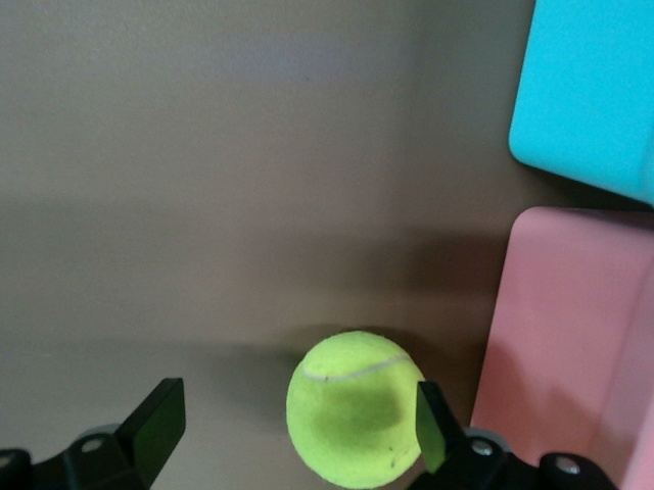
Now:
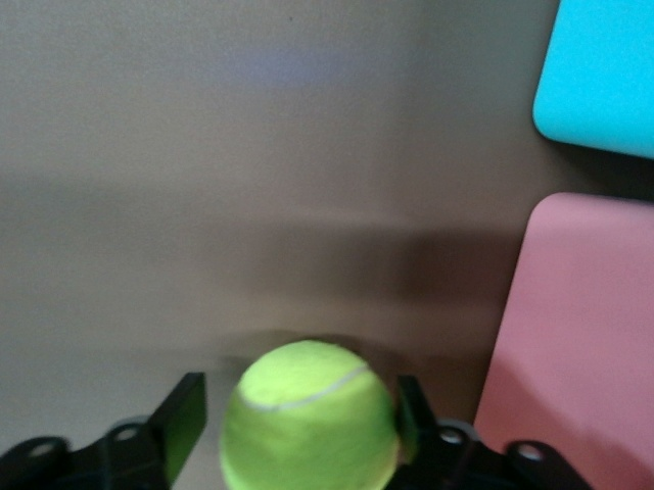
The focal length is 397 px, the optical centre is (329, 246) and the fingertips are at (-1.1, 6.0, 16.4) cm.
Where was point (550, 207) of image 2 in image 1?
[527, 219]
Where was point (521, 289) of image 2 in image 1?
[508, 284]
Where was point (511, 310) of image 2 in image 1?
[501, 301]
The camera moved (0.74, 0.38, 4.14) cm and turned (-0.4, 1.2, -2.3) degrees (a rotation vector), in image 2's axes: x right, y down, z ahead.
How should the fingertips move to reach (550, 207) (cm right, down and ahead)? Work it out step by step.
In image 1: (527, 219)
Lens distortion: small
Without the rotation = (527, 219) rotated by (0.4, -1.2, 2.3) degrees = (518, 224)
Parallax in x = 518 - 550 = -32 px
Pixels from centre = 518 - 329 = 189 px
Depth = (focal length * move right - pixels from centre * move ahead) / parallax = (397 * 0.74 - 189 * 4.14) / (-32) = (293.78 - 782.46) / (-32) = -488.68 / (-32) = 15.3 cm
Right of the camera = (x - centre x) * depth / focal length = (550 - 329) * 15.3 / 397 = 8.5 cm
Down from the camera = (y - centre y) * depth / focal length = (207 - 246) * 15.3 / 397 = -1.5 cm
From the fingertips = (right, down, depth) - fingertips = (8.5, -1.5, 15.3) - (-1.1, 6.0, 16.4) = (9.6, -7.5, -1.1) cm
Between the fingers? no
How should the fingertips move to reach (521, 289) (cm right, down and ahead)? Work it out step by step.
In image 1: (508, 284)
Lens distortion: small
Without the rotation = (508, 284) rotated by (0.4, -1.2, 2.3) degrees = (496, 288)
Parallax in x = 496 - 521 = -25 px
Pixels from centre = 496 - 329 = 167 px
Depth = (focal length * move right - pixels from centre * move ahead) / parallax = (397 * 0.74 - 167 * 4.14) / (-25) = (293.78 - 691.38) / (-25) = -397.6 / (-25) = 15.9 cm
Right of the camera = (x - centre x) * depth / focal length = (521 - 329) * 15.9 / 397 = 7.7 cm
Down from the camera = (y - centre y) * depth / focal length = (289 - 246) * 15.9 / 397 = 1.7 cm
From the fingertips = (right, down, depth) - fingertips = (7.7, 1.7, 15.9) - (-1.1, 6.0, 16.4) = (8.8, -4.3, -0.5) cm
Between the fingers? no
